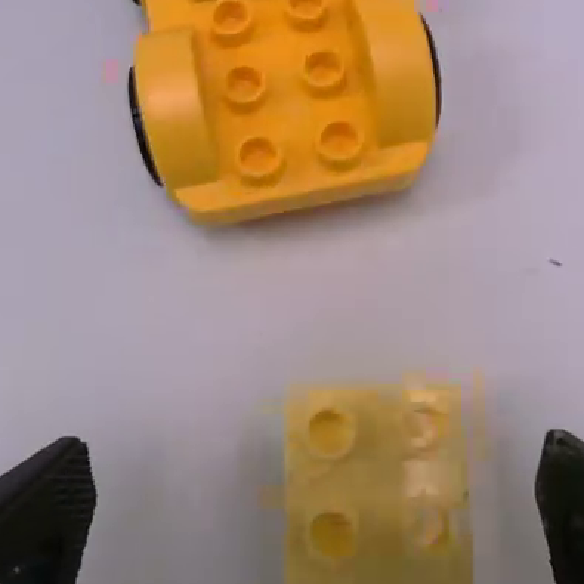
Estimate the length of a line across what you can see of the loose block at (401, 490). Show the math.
Actual span ≈ 3.0 cm
Opposite edges: (284, 490), (467, 490)
Span in pixels = 467 - 284 = 183 px
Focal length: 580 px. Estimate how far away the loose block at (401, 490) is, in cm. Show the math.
Depth = focal length × actual span / span in pixels = 580 × 3.0 / 183 = 9.5 cm
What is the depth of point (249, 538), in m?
0.115
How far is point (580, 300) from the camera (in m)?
0.126
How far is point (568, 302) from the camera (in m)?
0.126
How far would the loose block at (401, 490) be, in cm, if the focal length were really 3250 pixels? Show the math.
Depth = focal length × actual span / span in pixels = 3250 × 3.0 / 183 = 53.3 cm
